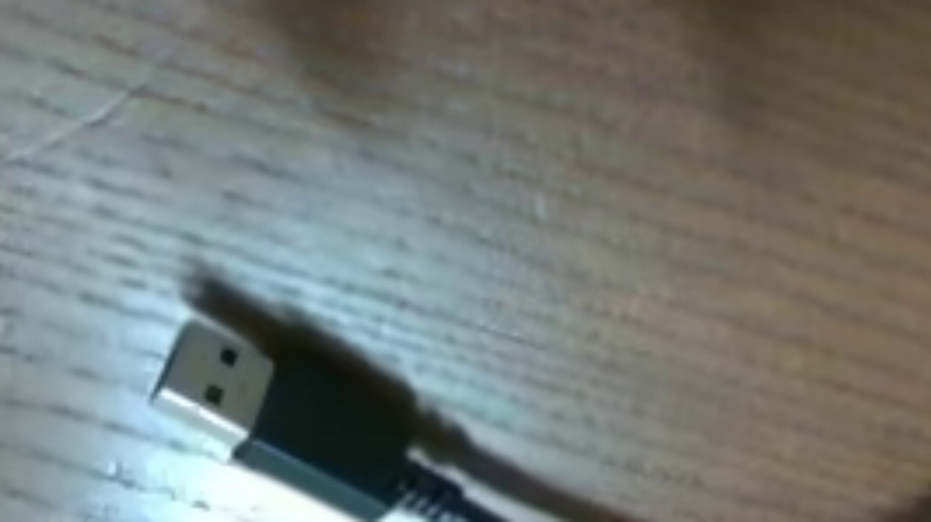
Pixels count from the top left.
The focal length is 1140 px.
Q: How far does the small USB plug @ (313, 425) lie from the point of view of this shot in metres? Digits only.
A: 0.146
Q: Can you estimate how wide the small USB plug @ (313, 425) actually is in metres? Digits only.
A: 0.018
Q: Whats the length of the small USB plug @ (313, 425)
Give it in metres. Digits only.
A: 0.034
